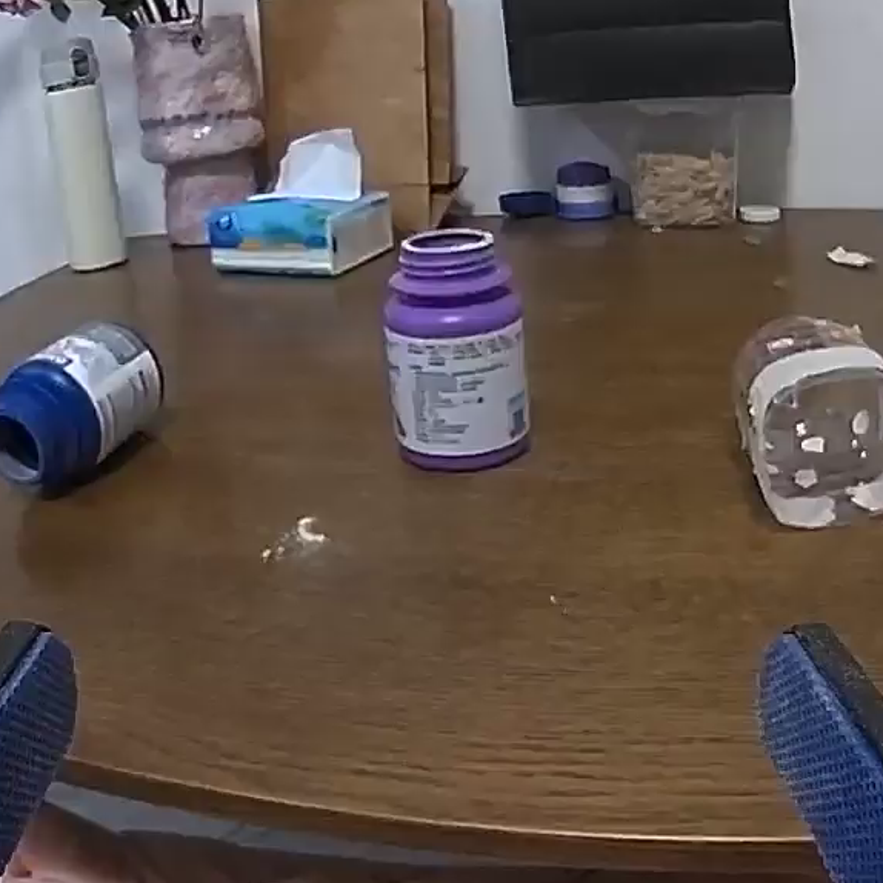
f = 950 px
**Question:** If a cloth were dragged sideways across the view toward the right, which would be the final one it met, the blue jar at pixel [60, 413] or the purple bottle at pixel [453, 323]?
**Answer:** The purple bottle.

**Question:** Is the blue jar closer to the image's right edge than to its left edge?
**Answer:** No.

